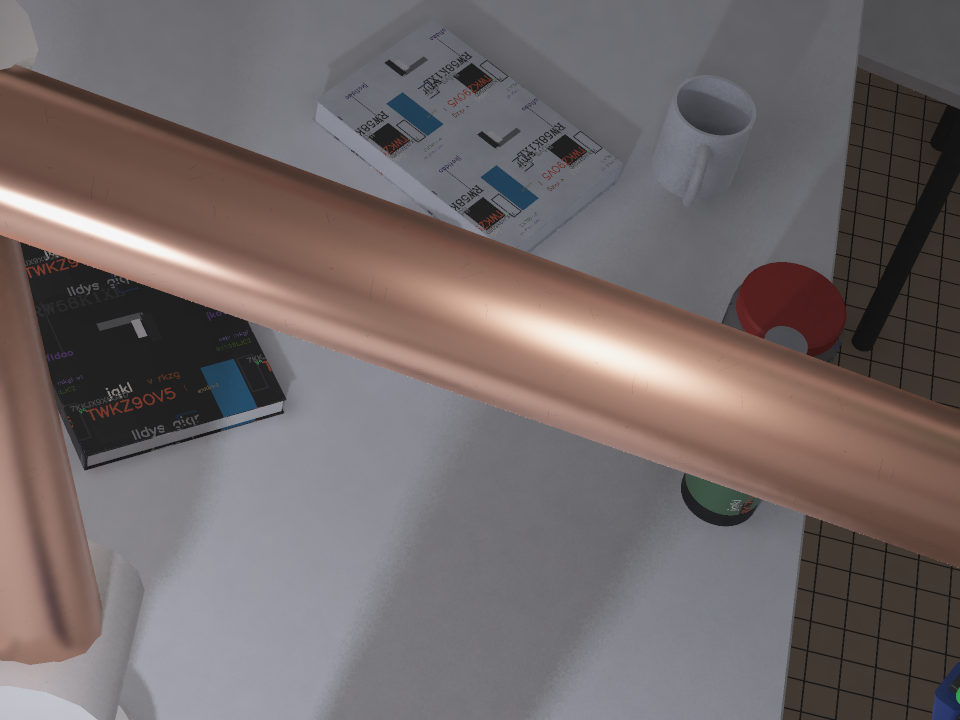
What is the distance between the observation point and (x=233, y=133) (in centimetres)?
183.7

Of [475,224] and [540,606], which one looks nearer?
[540,606]

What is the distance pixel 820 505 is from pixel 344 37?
36.72 inches

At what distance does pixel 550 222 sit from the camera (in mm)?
1813

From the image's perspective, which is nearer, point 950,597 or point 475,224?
point 475,224

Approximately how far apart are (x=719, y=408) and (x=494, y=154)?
0.803 m

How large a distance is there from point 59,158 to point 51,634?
38.2 cm

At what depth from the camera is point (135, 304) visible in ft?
5.573

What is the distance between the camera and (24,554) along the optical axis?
3.975 ft

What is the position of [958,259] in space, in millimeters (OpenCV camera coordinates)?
(615, -129, 2990)

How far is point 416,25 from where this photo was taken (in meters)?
1.941

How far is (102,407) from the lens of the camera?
164.0 cm

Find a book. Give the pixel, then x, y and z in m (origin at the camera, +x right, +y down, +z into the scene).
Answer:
(466, 140), at (-0.011, -0.174, 1.840)

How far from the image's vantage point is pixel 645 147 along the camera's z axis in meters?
1.901

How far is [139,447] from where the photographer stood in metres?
1.639

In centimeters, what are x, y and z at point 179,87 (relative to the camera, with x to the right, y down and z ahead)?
(-24.0, -21.7, 185.6)

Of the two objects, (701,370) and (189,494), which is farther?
(189,494)

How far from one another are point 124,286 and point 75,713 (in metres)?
0.478
